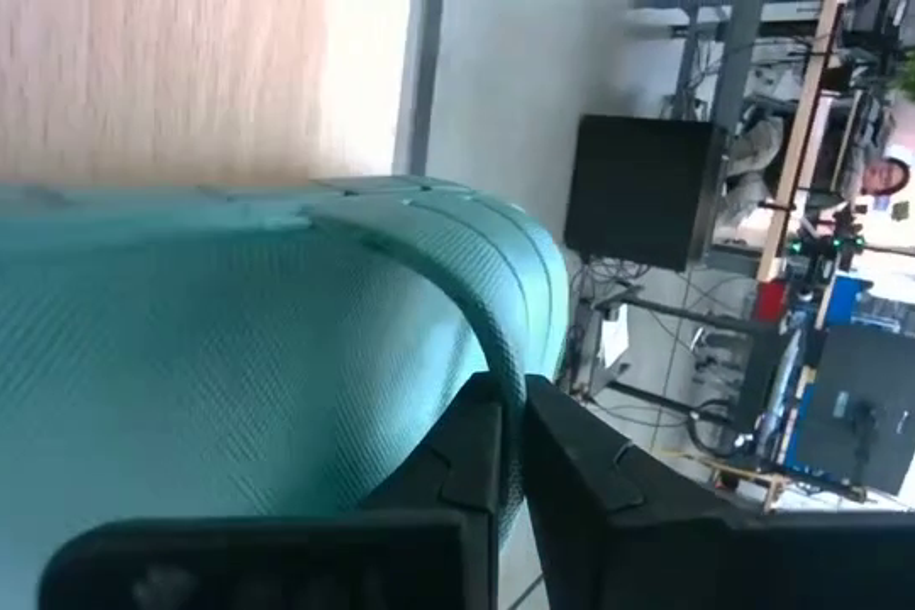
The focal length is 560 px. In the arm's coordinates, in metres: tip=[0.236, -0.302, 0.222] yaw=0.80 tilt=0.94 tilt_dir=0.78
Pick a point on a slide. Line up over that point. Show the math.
Slide: pixel (185, 373)
Where the gripper would land: (390, 347)
Gap right in the picture ≈ -0.040 m
Gap up in the picture ≈ 0.006 m (measured in the arm's xy plane; from this camera angle, the point appears below the landing spot)
Picture right, in the arm's axes = (cos(yaw), sin(yaw)) = (cos(0.80), sin(0.80)) = (0.697, 0.717)
Picture up, in the arm's axes = (-sin(yaw), cos(yaw)) = (-0.717, 0.697)
Move = gap right × picture right + gap up × picture up = -0.040 × (0.697, 0.717) + 0.006 × (-0.717, 0.697) = (-0.032, -0.024) m
Target = tip + move = (0.236, -0.302) + (-0.032, -0.024) = (0.204, -0.326) m
Length of the move = √((-0.032)² + (-0.024)²) = 0.040 m
Lined up to begin with (within 0.02 m)? 0.040 ≥ 0.02, so no
